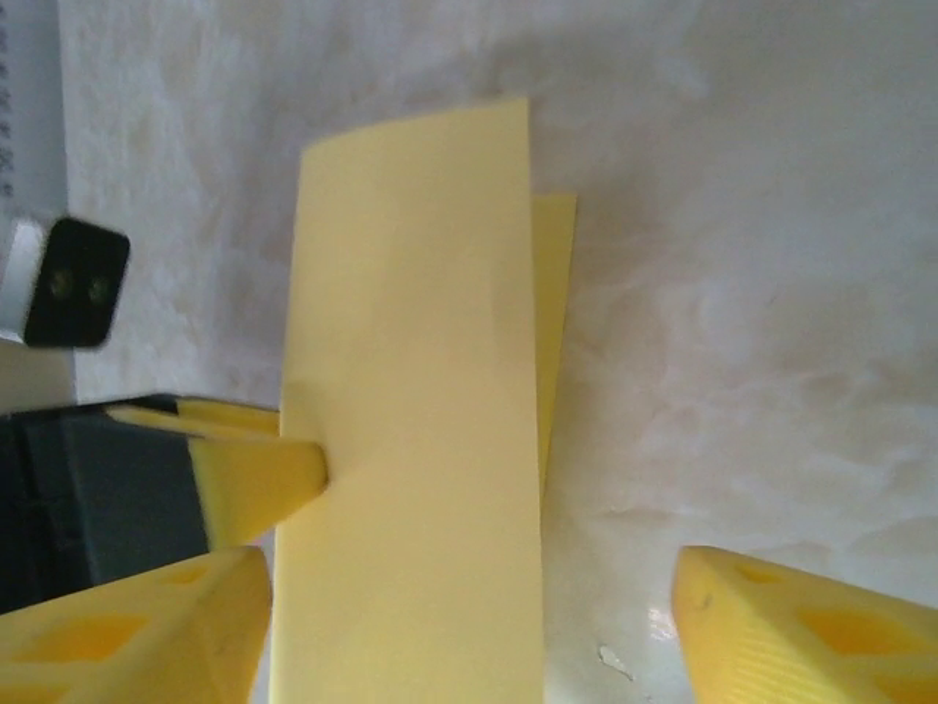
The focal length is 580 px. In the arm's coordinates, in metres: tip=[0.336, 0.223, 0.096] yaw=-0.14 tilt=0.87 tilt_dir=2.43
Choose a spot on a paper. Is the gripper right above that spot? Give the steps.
Paper: pixel (408, 575)
Going straight down, the gripper lands at: (693, 483)
Offset right in the image: about -0.060 m
Offset up in the image: about -0.028 m
Image right, in the arm's axes = (cos(yaw), sin(yaw)) = (cos(-0.14), sin(-0.14)) = (0.990, -0.140)
Image up, in the arm's axes = (-sin(yaw), cos(yaw)) = (0.140, 0.990)
Move = offset right * image right + offset up * image up = -0.060 * (0.990, -0.140) + (-0.028) * (0.140, 0.990) = (-0.063, -0.019) m
New position = tip + move = (0.336, 0.223) + (-0.063, -0.019) = (0.273, 0.204) m
Distance to move = sqrt((-0.063)^2 + (-0.019)^2) = 0.066 m
Lined up (within 0.02 m)? 0.066 >= 0.02, so no
